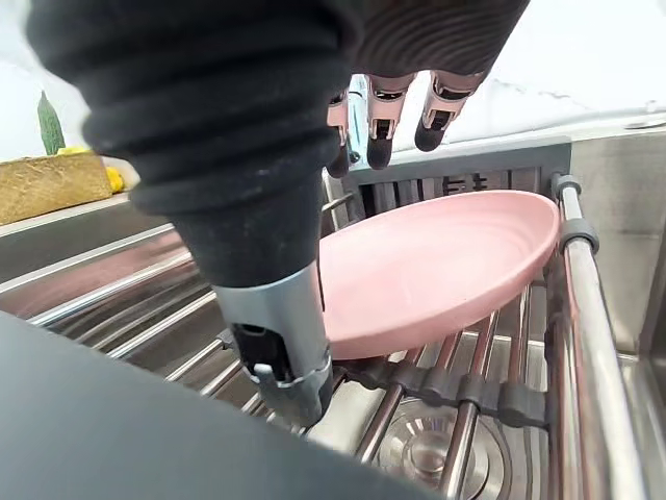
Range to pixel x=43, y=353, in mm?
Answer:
63 mm.
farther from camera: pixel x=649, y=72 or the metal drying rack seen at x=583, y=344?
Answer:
Pixel x=649, y=72.
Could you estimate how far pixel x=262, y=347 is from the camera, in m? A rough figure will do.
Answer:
0.07 m.
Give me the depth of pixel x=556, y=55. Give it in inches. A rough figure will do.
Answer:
13 in.
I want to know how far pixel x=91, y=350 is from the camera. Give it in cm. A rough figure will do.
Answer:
7 cm.
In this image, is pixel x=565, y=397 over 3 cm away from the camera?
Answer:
Yes.
